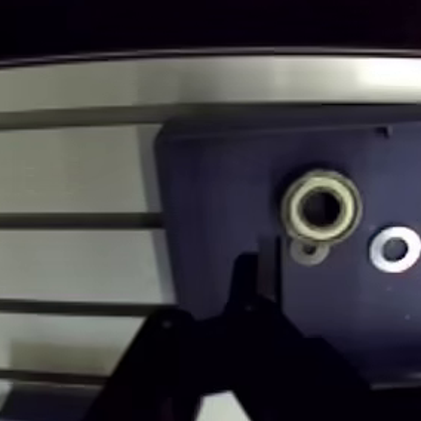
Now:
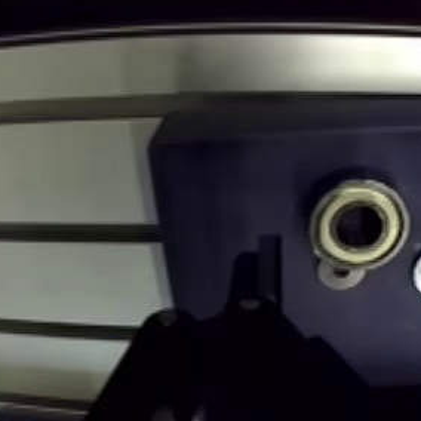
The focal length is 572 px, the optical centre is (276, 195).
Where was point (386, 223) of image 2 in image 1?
[343, 205]
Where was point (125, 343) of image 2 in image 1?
[128, 318]
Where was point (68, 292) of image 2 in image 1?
[81, 273]
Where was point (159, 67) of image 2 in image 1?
[161, 83]
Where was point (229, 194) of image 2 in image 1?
[217, 185]
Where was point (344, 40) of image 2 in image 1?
[308, 60]
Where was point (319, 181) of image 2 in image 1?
[289, 172]
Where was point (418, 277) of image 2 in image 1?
[374, 254]
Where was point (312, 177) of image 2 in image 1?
[283, 170]
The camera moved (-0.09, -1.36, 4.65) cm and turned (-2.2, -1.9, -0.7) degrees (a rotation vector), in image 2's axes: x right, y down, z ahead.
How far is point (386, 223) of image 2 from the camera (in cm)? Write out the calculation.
Match in image 1: (343, 205)
Lens distortion: small
Corrected for the turn = (343, 205) rotated by (2.2, 1.9, 0.7) degrees = (362, 184)
Disparity in y = 184 − 223 = -39 px
Pixels from centre = 184 − 195 = -11 px
Depth = (focal length × move down − pixels from centre × move ahead) ÷ disparity = (572 × (-1.36) − (-11) × 4.65) ÷ (-39) = (-777.92 − (-51.15)) ÷ (-39) = -726.77 ÷ (-39) = 18.6 cm
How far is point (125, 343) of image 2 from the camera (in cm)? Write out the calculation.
Match in image 1: (128, 318)
Lens distortion: too large to triangulate
Depth ≈ 23.6 cm
